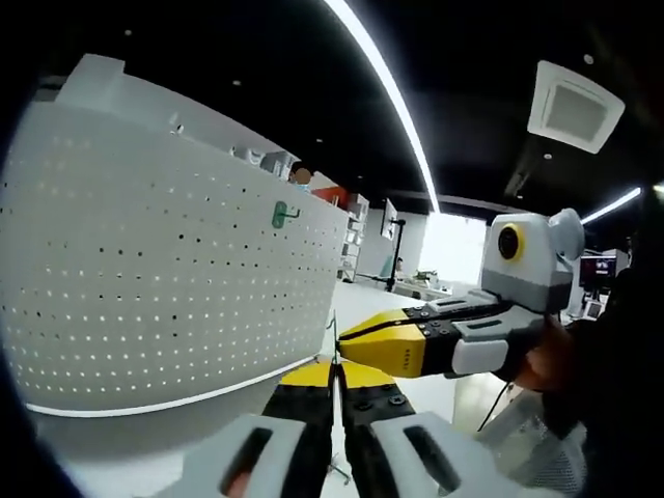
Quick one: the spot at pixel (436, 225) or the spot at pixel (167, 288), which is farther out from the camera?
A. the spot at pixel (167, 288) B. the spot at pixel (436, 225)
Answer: B. the spot at pixel (436, 225)
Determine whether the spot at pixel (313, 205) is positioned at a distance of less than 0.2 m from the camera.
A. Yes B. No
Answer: B. No
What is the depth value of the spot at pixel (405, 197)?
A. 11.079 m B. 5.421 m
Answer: B. 5.421 m
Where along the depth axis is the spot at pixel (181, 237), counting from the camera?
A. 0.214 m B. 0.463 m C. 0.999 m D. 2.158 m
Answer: A. 0.214 m
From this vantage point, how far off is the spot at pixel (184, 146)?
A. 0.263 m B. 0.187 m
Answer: B. 0.187 m
